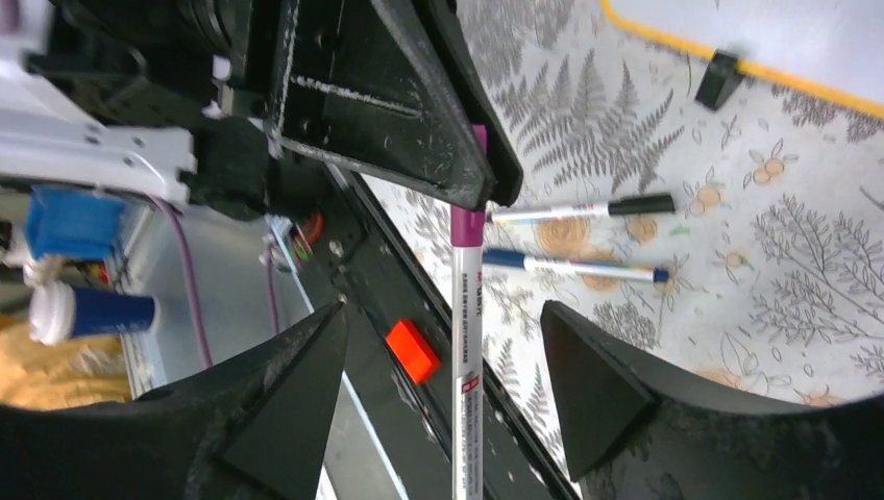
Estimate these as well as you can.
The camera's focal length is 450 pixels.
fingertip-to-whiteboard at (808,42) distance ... 23.8 cm
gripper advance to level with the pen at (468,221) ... 2.1 cm
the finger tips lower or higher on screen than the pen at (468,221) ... lower
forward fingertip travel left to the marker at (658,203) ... 13.1 cm
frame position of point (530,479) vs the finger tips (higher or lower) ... lower
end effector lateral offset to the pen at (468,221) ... right by 0.8 cm
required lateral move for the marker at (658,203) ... right
